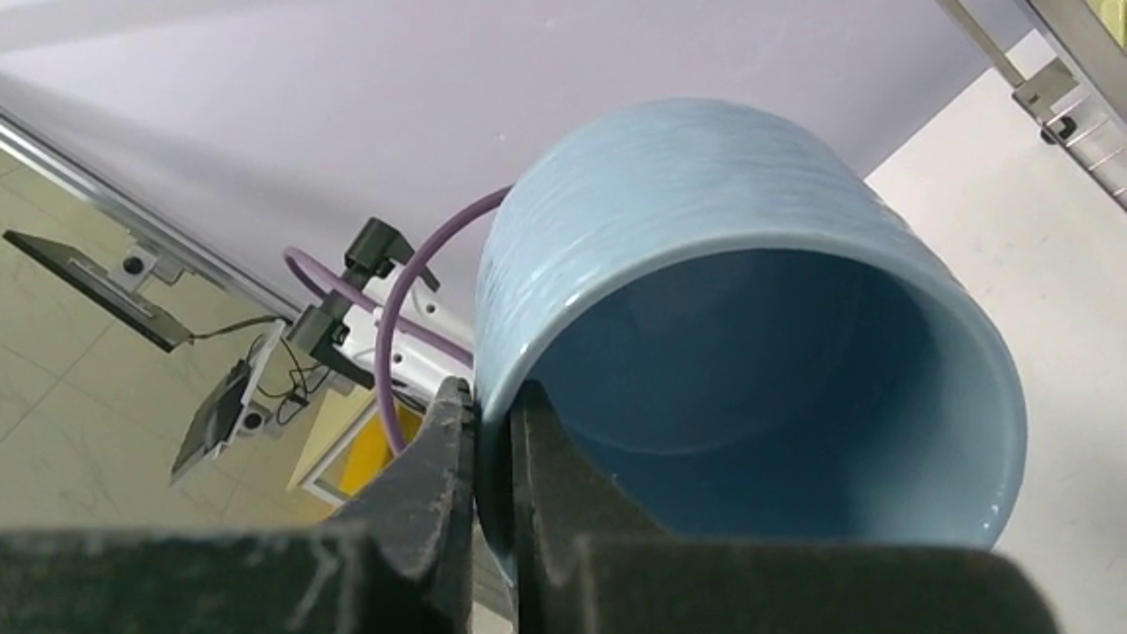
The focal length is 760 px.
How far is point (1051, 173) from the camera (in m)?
0.59
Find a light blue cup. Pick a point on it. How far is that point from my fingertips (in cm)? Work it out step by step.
Where the fingertips would meet: at (496, 393), depth: about 14.9 cm
Light blue cup: at (732, 325), depth: about 19.7 cm
Ahead = object depth - fingertip depth = 19.7 - 14.9 = 4.8 cm
Right of the fingertips: about 6.1 cm
Down from the fingertips: about -1.2 cm
Distance = sqrt(ahead^2 + right^2 + down^2) = sqrt(4.8^2 + 6.1^2 + (-1.2)^2) = 7.9 cm
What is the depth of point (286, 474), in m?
3.20
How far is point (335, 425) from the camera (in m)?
2.52
